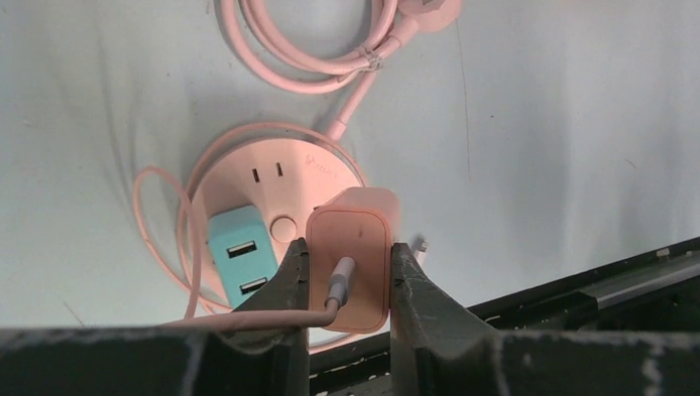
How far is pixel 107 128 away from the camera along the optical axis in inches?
9.25

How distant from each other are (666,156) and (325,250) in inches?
13.61

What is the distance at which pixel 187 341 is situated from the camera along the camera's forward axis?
41 mm

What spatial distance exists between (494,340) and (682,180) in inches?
16.35

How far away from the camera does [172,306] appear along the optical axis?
0.259 metres

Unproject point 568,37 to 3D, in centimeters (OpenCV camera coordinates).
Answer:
(15.6, -11.4, 30.4)

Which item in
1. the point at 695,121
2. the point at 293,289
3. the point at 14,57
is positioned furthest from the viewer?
the point at 695,121

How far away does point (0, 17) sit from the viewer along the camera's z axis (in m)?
0.215

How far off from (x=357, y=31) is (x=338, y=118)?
0.056m

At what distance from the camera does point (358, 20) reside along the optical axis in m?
0.262

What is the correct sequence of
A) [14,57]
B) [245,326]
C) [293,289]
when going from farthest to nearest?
[14,57], [293,289], [245,326]

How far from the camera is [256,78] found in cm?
25.2

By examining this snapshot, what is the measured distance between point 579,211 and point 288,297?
302 mm

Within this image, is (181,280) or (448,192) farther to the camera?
(448,192)

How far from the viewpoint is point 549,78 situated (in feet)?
1.001

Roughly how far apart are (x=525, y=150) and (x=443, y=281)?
111 mm

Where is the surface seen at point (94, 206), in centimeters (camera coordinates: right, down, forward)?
(-13.9, 0.4, 23.9)

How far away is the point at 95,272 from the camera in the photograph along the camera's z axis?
0.802 ft

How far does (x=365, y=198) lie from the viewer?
0.497ft

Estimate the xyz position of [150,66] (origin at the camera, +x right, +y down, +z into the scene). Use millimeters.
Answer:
(-107, -71, 236)

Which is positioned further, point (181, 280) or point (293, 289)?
point (181, 280)

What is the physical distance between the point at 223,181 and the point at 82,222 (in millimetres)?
83

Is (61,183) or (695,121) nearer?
(61,183)
